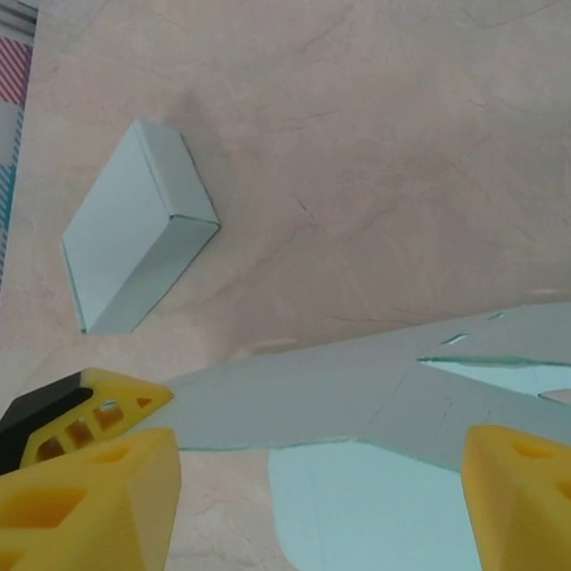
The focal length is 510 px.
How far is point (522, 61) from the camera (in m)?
0.24
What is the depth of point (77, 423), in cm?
19.6
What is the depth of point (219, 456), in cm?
36.1
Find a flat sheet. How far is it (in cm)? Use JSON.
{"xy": [408, 512], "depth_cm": 26.3}
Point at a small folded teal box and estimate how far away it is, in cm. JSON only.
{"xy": [138, 226], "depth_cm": 37.8}
